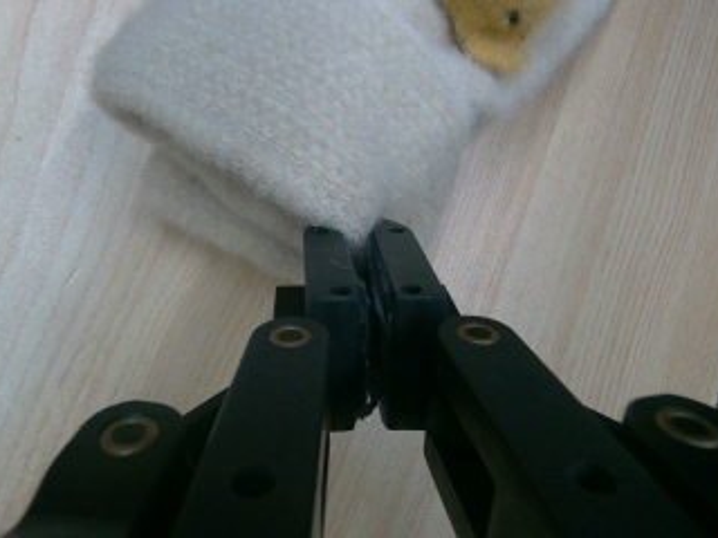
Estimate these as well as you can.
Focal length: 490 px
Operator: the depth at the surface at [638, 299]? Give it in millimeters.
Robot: Somewhere near 161 mm.
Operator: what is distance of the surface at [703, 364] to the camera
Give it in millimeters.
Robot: Approximately 164 mm.
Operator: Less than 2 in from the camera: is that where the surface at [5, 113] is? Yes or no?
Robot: no
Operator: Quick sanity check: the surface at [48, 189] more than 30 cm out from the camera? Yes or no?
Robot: no
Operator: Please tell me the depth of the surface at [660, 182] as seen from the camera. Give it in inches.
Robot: Its depth is about 6.6 in.
